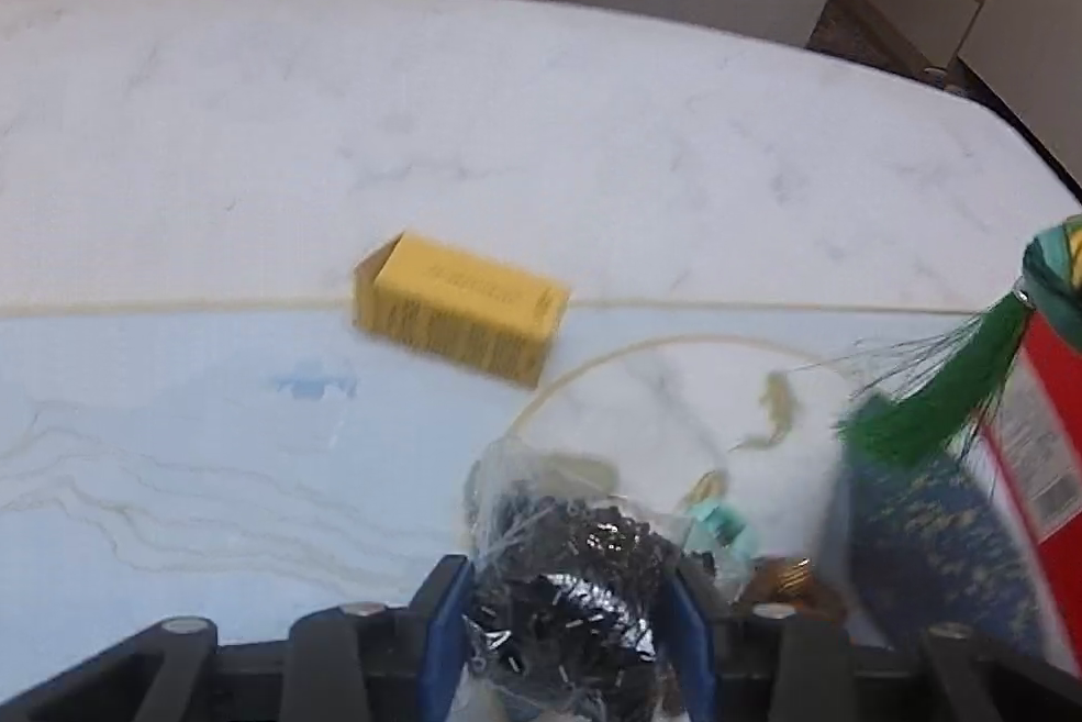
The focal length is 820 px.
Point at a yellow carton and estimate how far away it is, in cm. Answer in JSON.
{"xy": [430, 296], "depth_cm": 29.5}
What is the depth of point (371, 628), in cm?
10.5
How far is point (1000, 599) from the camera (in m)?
0.31
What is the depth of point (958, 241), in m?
0.48
